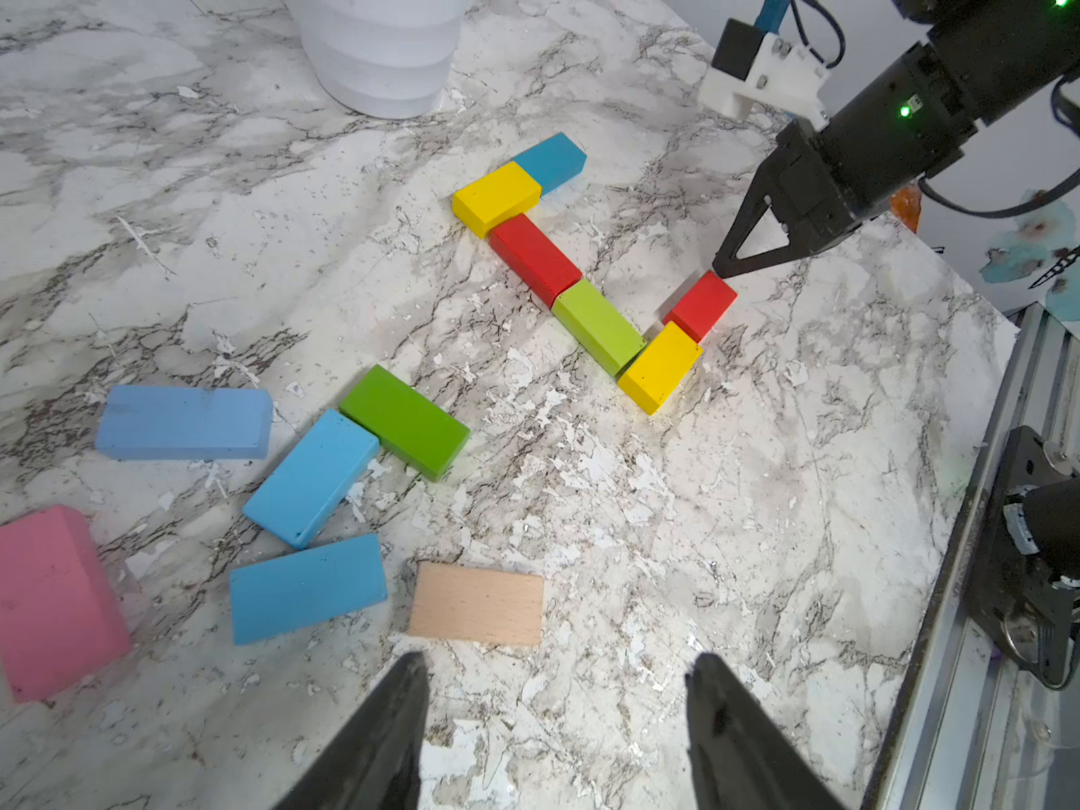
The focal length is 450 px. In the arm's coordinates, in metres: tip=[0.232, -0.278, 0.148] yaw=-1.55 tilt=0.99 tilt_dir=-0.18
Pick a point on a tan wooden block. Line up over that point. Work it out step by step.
Tan wooden block: at (476, 603)
Going straight down, the gripper lands at: (471, 671)
Error right in the picture: about -0.001 m
Error up in the picture: about 0.026 m
Picture right, in the arm's axes = (cos(yaw), sin(yaw)) = (cos(-1.55), sin(-1.55)) = (0.021, -1.000)
Picture up, in the arm's axes = (-sin(yaw), cos(yaw)) = (1.000, 0.021)
Move = error right * picture right + error up * picture up = -0.001 * (0.021, -1.000) + 0.026 * (1.000, 0.021) = (0.026, 0.002) m
Target = tip + move = (0.232, -0.278) + (0.026, 0.002) = (0.258, -0.276) m
Length of the move = sqrt(0.026^2 + 0.002^2) = 0.026 m
Lined up to begin with (within 0.02 m)? 0.026 >= 0.02, so no
